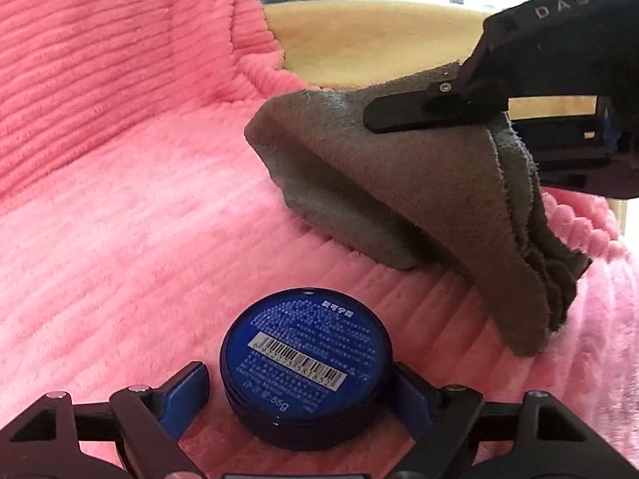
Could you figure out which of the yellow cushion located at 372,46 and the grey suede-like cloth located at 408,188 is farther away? the yellow cushion
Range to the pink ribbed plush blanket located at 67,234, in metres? 0.253 m
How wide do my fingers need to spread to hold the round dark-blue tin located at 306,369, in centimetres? 5.8 cm
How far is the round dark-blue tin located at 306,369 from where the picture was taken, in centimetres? 12.1 cm
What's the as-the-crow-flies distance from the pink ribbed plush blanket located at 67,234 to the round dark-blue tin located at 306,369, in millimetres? 231 mm
